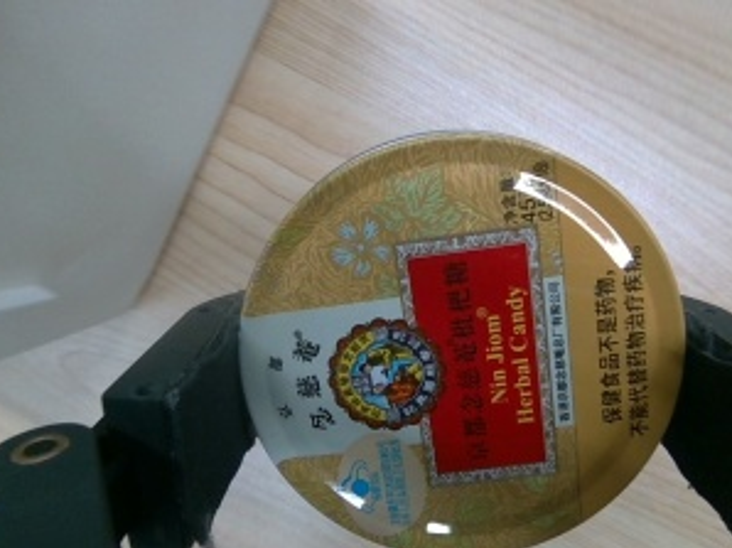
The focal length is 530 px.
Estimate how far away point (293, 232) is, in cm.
7.6
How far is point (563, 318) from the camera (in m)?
0.077
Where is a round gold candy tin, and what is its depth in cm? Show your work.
Pixel: (463, 337)
Opposite edges: (241, 345), (684, 345)
Span in the image = 684 − 241 = 443 px
Actual span ≈ 6.6 cm
Depth = focal length × actual span / span in the image = 530 × 6.6 / 443 = 7.9 cm
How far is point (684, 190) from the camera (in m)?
0.180
